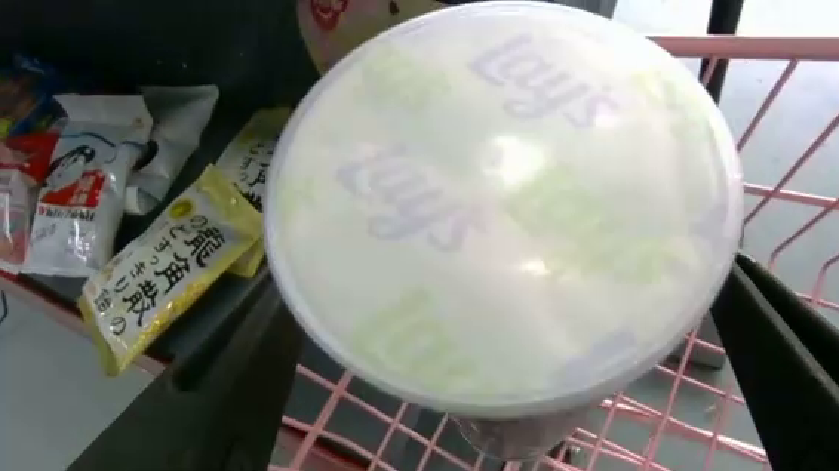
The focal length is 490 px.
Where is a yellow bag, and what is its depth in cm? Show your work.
Position in the image: (156, 276)
Edges: (94, 336), (241, 196)
Apparent size = sqrt((241 - 94)^2 + (336 - 196)^2) = 203 px
Physical size ≈ 18.6 cm
Depth = focal length * physical size / apparent size = 490 * 18.6 / 203 = 44.9 cm
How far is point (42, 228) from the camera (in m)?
0.542
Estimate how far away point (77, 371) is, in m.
1.105
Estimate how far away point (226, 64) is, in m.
0.530
